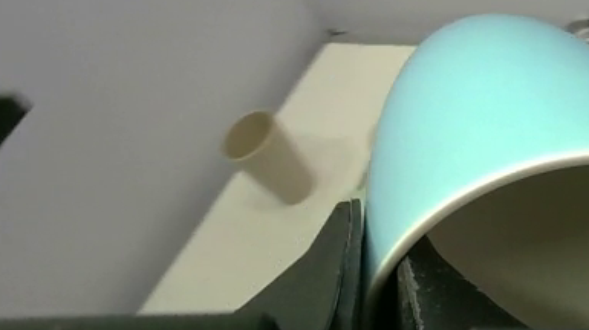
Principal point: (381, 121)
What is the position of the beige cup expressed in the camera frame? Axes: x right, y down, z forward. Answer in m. [-0.171, 0.030, 0.836]
